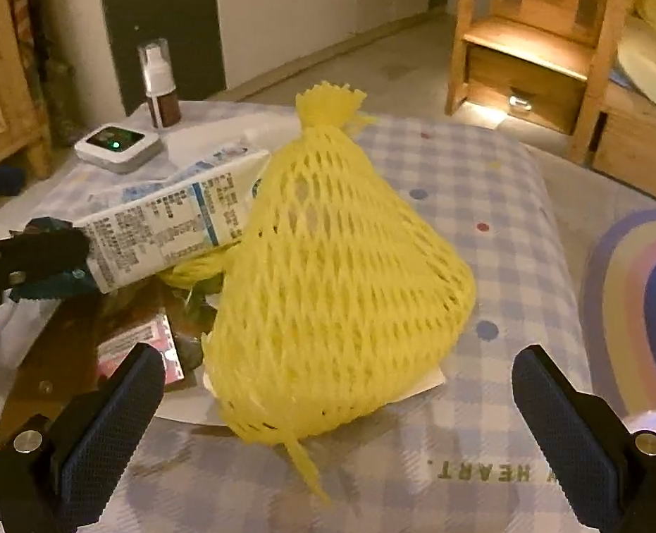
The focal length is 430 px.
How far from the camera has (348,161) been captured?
0.204 metres

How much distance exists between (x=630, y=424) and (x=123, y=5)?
1.281 metres

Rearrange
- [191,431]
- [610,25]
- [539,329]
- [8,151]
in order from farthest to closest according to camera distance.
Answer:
[8,151] → [610,25] → [539,329] → [191,431]

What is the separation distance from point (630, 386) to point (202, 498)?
0.779 meters

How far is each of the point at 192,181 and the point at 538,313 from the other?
0.221 meters

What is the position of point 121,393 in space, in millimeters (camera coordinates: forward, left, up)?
(87, 46, -29)

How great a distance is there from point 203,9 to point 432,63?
3.376 ft

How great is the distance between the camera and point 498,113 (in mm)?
1352

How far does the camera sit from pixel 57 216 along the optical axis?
327 millimetres

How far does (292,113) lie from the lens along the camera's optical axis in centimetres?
44.7

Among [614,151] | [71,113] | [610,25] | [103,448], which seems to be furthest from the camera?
[71,113]

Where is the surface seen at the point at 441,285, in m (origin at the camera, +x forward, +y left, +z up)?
(0.212, -0.056, -0.010)

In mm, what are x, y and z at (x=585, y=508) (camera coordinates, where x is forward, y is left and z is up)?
(65, -50, -49)

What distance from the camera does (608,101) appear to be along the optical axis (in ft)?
3.173

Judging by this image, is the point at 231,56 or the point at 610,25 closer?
the point at 610,25

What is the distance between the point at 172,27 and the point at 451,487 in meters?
1.250

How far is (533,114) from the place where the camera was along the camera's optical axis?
1.275 meters

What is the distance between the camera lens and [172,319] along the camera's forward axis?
212 millimetres

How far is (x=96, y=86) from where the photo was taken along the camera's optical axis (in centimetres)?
106.7

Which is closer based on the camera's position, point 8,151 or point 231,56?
point 8,151

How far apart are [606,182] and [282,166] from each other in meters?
1.234

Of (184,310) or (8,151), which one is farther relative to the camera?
(8,151)

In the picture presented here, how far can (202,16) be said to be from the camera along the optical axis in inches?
42.94
